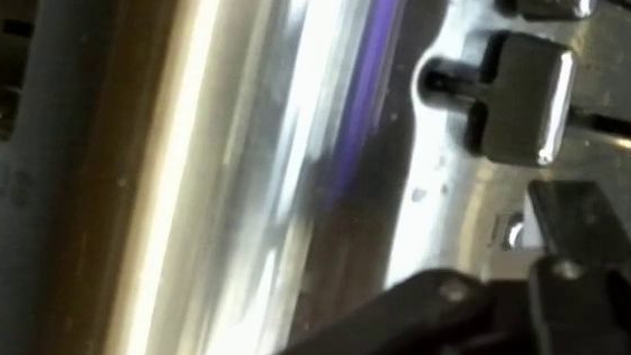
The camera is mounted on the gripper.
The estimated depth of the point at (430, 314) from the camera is 113 millimetres.
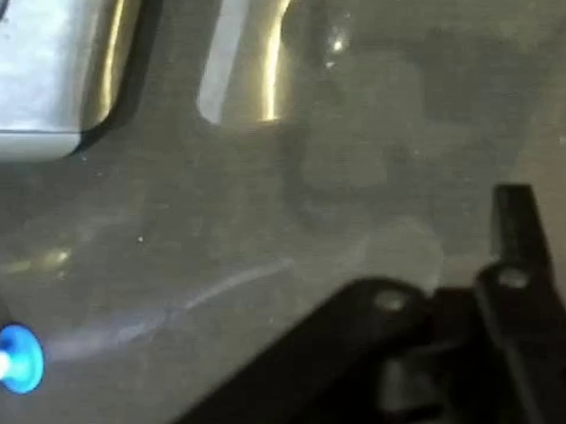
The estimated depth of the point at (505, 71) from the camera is 266 millimetres.
